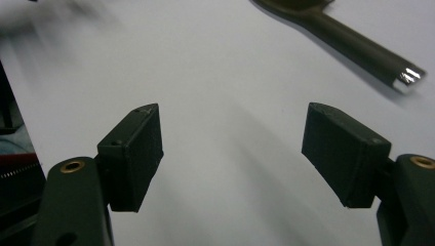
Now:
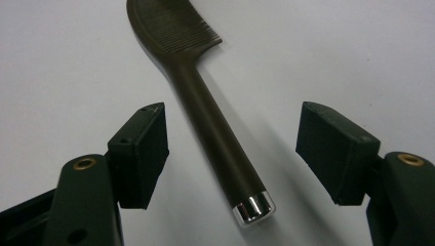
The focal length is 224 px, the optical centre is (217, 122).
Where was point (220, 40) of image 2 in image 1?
[330, 0]
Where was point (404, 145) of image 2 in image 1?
out of view
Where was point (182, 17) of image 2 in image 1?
out of view
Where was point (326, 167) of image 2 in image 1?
on the gripper
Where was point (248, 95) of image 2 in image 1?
[366, 28]
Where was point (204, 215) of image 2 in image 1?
[365, 97]
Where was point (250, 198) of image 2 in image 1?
[406, 71]
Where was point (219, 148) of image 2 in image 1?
[368, 51]
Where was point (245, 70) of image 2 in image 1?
[356, 15]
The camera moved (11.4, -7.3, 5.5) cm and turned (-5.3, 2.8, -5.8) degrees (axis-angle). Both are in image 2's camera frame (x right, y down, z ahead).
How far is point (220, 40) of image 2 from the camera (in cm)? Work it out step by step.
Same point in image 1: (330, 0)
Lens distortion: small
Without the rotation = (330, 0) rotated by (5.3, -2.8, 5.8) degrees = (335, -13)
Parallax in x = 335 - 220 = 115 px
Pixels from centre = 335 - 217 = 118 px
Depth = (focal length · move right - pixels from centre · move ahead) / parallax = (224 · 11.4 - 118 · 5.5) / 115 = (2553.6 - 649) / 115 = 1904.6 / 115 = 16.6 cm
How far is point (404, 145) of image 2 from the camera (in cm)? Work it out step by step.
Same point in image 1: out of view, so can't triangulate
Depth by eye ≈ 12.1 cm
